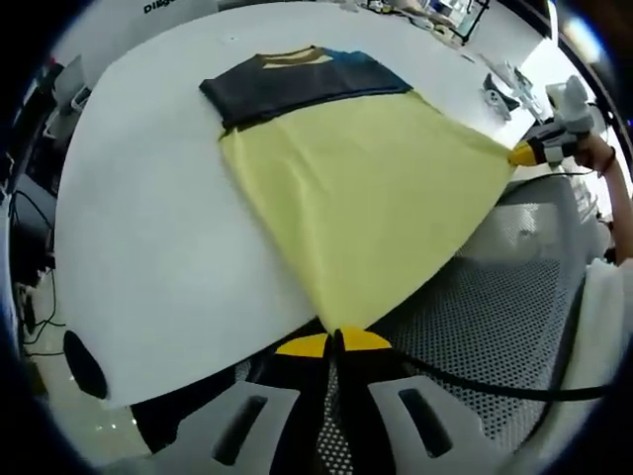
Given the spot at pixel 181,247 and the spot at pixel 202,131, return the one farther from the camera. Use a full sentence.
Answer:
Between the spot at pixel 202,131 and the spot at pixel 181,247, the one that lies farther from the camera is the spot at pixel 202,131.
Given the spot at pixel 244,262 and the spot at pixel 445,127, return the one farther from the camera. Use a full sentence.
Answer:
Between the spot at pixel 445,127 and the spot at pixel 244,262, the one that lies farther from the camera is the spot at pixel 445,127.
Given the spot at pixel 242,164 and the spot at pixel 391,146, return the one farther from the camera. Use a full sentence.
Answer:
Between the spot at pixel 391,146 and the spot at pixel 242,164, the one that lies farther from the camera is the spot at pixel 391,146.
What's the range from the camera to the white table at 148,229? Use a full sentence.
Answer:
Along the camera's viewing axis, the white table at 148,229 is 6.5 inches out.
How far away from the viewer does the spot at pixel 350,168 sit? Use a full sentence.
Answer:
In this image, the depth of the spot at pixel 350,168 is roughly 8.4 inches.
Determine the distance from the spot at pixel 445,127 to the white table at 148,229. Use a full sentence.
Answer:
From the spot at pixel 445,127 to the white table at 148,229 it is 17.3 inches.
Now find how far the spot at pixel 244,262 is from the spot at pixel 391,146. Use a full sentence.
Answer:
A straight line from the spot at pixel 391,146 to the spot at pixel 244,262 would be 8.3 inches long.
